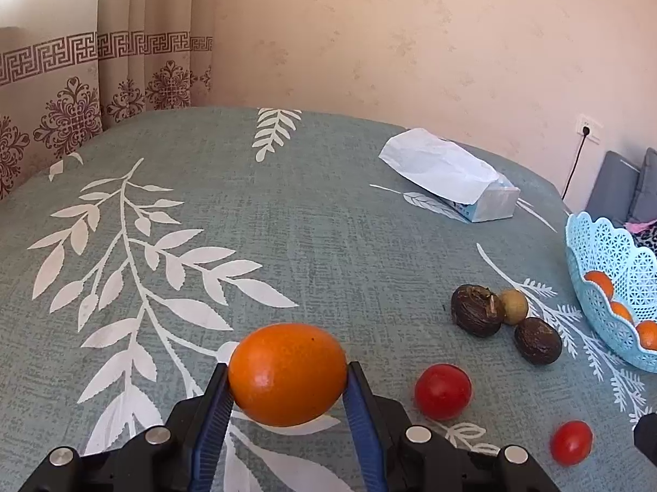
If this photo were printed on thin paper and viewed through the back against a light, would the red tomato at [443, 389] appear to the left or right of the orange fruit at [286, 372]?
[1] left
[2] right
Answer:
[1] left
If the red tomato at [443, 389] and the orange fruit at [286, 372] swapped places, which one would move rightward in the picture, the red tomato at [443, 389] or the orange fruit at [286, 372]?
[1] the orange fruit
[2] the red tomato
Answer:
[1] the orange fruit
